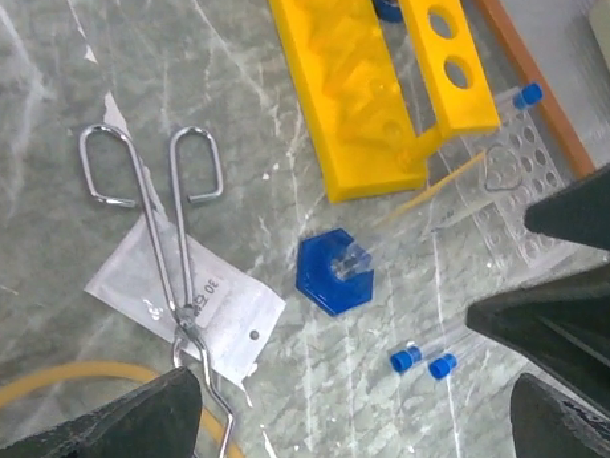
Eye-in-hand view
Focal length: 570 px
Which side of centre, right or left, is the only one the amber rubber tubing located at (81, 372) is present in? left
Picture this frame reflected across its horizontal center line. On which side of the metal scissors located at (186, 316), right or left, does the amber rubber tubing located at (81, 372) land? left
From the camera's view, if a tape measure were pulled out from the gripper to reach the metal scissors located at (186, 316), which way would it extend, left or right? left
